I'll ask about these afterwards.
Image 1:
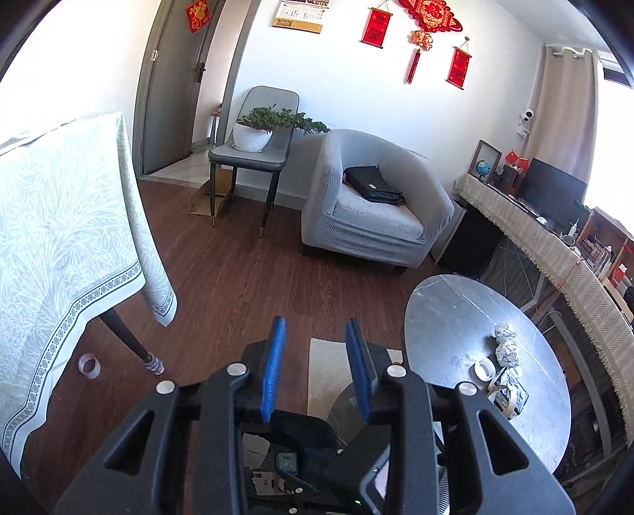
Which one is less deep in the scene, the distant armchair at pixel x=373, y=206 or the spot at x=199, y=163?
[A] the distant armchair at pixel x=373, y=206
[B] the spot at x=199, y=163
A
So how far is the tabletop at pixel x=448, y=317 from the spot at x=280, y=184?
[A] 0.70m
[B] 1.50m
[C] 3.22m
B
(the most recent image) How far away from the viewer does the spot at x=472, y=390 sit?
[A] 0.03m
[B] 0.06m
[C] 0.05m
B
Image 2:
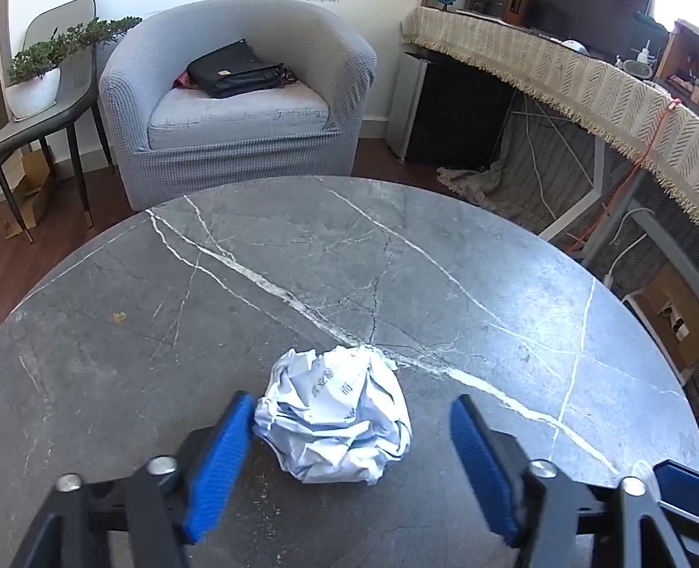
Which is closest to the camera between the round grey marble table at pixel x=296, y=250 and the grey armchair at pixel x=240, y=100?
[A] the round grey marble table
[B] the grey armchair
A
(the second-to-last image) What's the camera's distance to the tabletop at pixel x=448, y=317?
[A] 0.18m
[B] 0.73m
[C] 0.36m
C
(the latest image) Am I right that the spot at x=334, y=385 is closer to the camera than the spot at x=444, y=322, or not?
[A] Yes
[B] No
A
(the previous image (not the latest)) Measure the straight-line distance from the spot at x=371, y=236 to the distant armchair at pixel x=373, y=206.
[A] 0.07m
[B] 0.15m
B
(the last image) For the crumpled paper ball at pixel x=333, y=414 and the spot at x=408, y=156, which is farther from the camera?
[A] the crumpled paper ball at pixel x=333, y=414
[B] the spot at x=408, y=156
B
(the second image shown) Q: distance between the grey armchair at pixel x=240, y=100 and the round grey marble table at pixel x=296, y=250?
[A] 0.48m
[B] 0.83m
B
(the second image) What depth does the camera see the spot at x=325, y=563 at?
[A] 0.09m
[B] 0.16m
A
